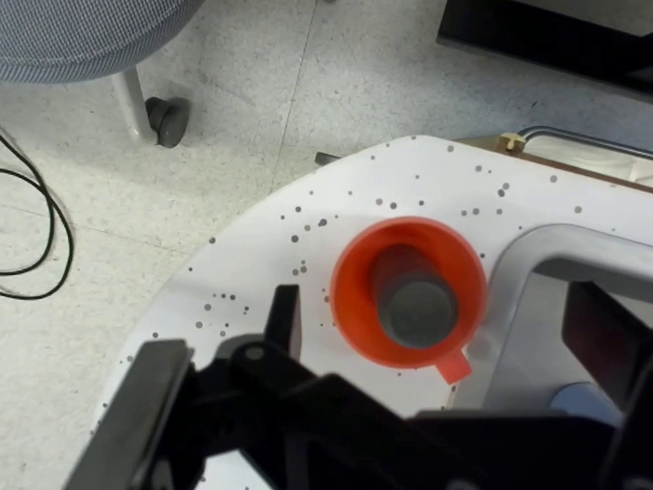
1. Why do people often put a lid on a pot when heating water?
A lid traps the heat, so the water boils sooner.
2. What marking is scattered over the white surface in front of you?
Small grey dots
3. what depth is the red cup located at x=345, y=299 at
180 millimeters.
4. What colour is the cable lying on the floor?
Black
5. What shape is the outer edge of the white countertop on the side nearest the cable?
It is curved and rounded.
